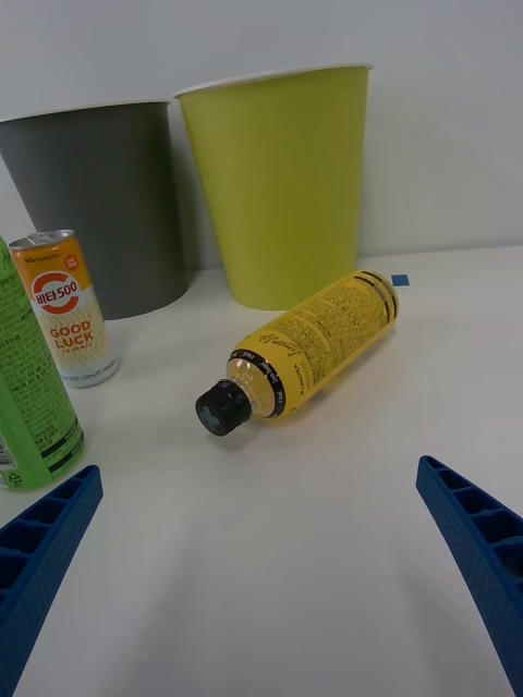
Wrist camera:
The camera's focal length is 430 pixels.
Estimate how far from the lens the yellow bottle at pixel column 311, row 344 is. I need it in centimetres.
29.8
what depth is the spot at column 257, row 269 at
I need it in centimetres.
47.0
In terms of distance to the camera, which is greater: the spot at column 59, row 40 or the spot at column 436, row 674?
spot at column 59, row 40
